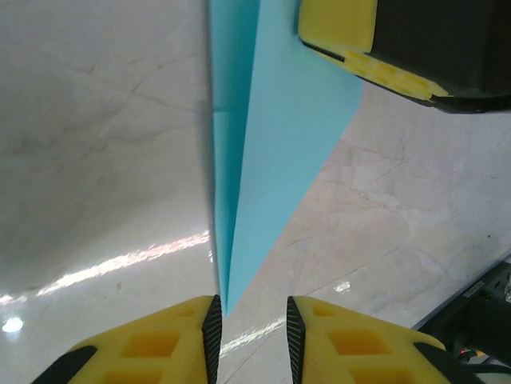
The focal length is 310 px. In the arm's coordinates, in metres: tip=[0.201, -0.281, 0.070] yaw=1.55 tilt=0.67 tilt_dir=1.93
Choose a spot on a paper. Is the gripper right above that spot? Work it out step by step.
Paper: pixel (302, 99)
Going straight down, the gripper lands at: (177, 252)
Gap right in the picture ≈ 0.069 m
Gap up in the picture ≈ 0.065 m
Picture right, in the arm's axes = (cos(yaw), sin(yaw)) = (cos(1.55), sin(1.55)) = (0.021, 1.000)
Picture up, in the arm's axes = (-sin(yaw), cos(yaw)) = (-1.000, 0.021)
Move = gap right × picture right + gap up × picture up = 0.069 × (0.021, 1.000) + 0.065 × (-1.000, 0.021) = (-0.064, 0.070) m
Goal = tip + move = (0.201, -0.281) + (-0.064, 0.070) = (0.137, -0.211) m
Distance to move = √((-0.064)² + 0.070²) = 0.095 m
Lined up (within 0.02 m)? 0.095 ≥ 0.02, so no
